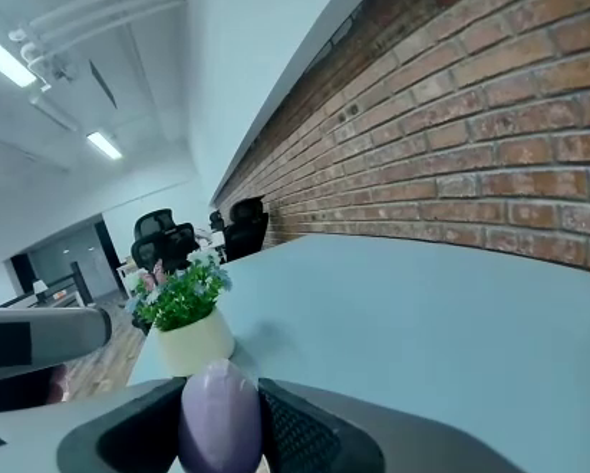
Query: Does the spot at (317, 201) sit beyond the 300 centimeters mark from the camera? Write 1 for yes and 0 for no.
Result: 0
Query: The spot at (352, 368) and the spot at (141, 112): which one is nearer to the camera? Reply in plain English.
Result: Pretty sure it's the spot at (352, 368).
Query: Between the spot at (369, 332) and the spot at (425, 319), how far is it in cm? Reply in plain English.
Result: My estimate is 8.8 centimeters.
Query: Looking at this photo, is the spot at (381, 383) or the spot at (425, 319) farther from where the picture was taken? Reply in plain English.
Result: Farther: the spot at (425, 319)
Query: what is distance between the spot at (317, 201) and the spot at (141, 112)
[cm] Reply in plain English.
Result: Straight line: 349.3 centimeters.
